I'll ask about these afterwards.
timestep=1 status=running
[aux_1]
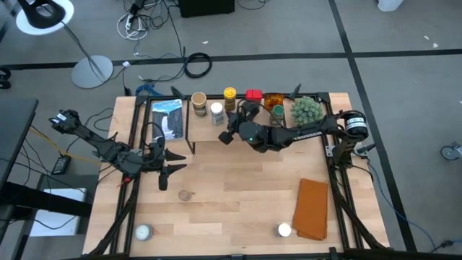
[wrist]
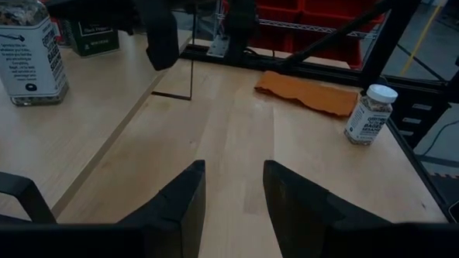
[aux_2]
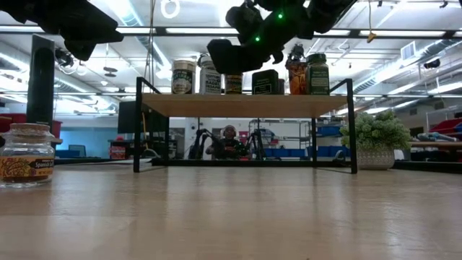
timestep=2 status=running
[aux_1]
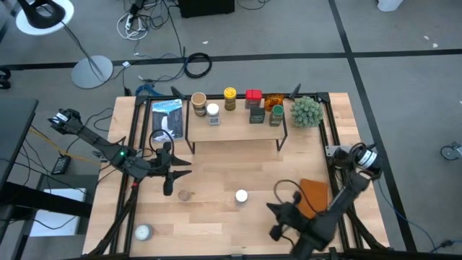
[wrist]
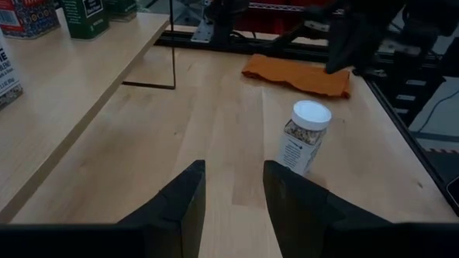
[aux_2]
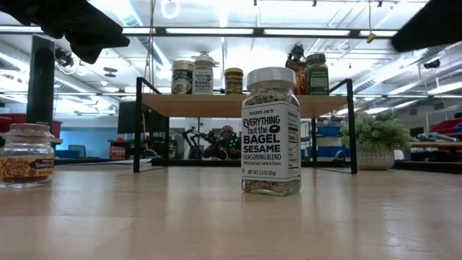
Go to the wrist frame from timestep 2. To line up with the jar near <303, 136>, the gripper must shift right.
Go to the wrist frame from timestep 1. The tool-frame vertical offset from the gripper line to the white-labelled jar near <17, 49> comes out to 1.9 inches up.
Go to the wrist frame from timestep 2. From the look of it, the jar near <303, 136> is 11.8 inches from the camera.
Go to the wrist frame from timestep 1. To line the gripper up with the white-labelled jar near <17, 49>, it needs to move 6.5 inches to the left.
